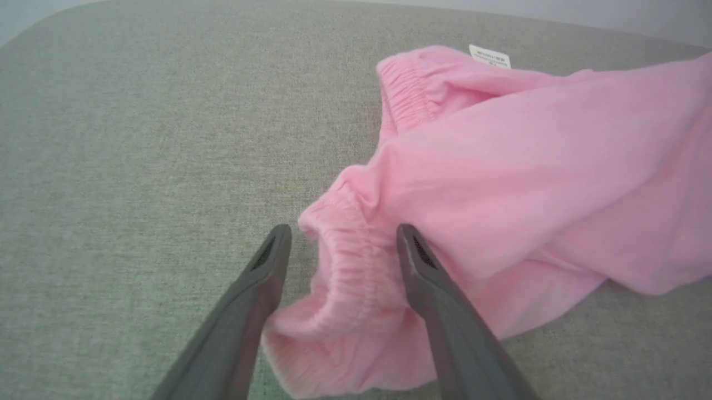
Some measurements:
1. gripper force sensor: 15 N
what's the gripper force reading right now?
15 N
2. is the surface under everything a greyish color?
Yes, the surface is a greyish fabric-like color.
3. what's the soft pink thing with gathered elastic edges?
It looks like a piece of clothing with elastic cuffs.
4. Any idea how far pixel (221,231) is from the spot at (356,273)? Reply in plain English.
Just about 6.8 centimetres.
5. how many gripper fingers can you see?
Two gripper fingers are visible.
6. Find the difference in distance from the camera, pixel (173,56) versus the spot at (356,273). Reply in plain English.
By about 10.6 centimetres.
